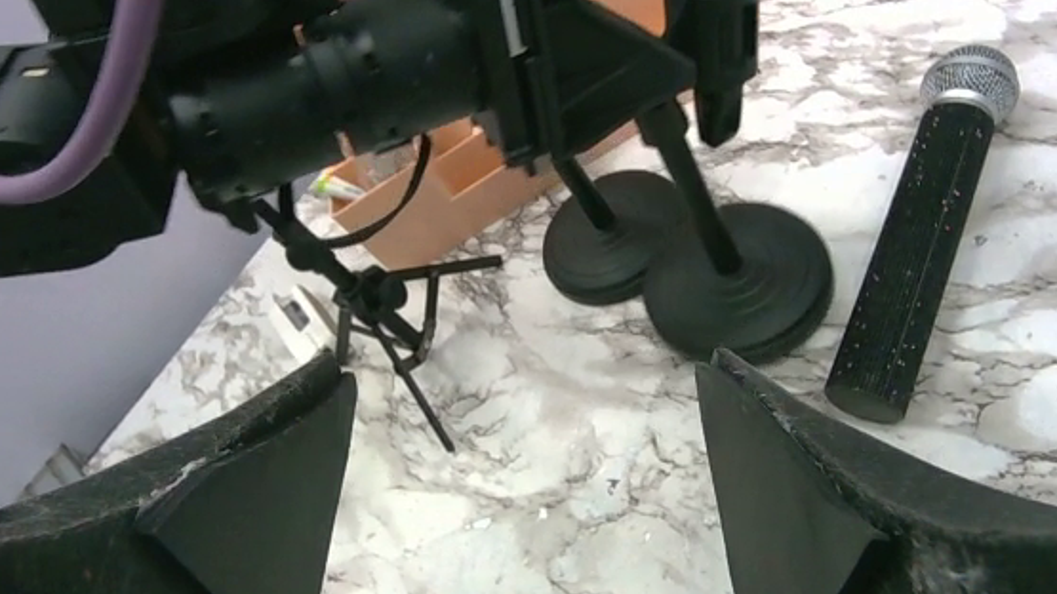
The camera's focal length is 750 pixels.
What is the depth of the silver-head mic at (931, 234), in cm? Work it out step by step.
Physical span ≈ 3.8 cm
Edge pixels: (887, 219), (958, 244)
Apparent span = √((958 - 887)² + (244 - 219)²) = 75 px
Depth = focal length × physical span / apparent span = 750 × 3.8 / 75 = 38.0 cm
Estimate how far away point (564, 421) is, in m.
0.47
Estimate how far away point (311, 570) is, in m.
0.12
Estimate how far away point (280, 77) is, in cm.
25.1
